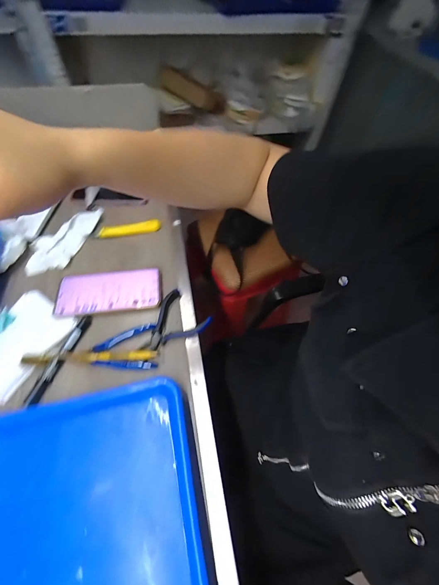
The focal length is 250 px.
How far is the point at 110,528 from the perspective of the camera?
0.902 feet

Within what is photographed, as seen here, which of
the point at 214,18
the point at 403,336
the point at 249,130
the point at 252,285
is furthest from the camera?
the point at 249,130

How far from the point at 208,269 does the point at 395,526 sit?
2.052 feet

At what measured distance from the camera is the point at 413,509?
0.171 metres

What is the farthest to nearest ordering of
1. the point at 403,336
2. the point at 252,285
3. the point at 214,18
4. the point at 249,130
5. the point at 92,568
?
the point at 249,130, the point at 214,18, the point at 252,285, the point at 92,568, the point at 403,336

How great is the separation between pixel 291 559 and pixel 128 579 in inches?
11.02

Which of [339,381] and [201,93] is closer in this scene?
[339,381]

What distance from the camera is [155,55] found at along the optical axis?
1.004m

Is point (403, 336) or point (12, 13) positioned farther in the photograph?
point (12, 13)

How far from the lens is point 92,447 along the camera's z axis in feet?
1.012

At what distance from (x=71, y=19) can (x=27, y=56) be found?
0.712 ft

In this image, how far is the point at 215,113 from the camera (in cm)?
109.3

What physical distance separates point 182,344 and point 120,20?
1137 millimetres

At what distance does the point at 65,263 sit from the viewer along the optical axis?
43.6 centimetres

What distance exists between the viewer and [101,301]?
0.394m

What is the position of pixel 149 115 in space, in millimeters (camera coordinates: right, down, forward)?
(-172, -435, 604)

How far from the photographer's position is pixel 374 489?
0.182m

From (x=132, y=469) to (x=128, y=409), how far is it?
0.068 metres

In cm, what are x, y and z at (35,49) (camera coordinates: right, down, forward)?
(-64.2, -84.6, 85.6)

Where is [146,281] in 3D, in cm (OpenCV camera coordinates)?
(-12.3, -1.9, 41.7)

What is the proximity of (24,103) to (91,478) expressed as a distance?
647 mm

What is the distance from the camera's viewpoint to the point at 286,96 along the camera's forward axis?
3.776 ft

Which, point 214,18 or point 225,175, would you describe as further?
point 214,18
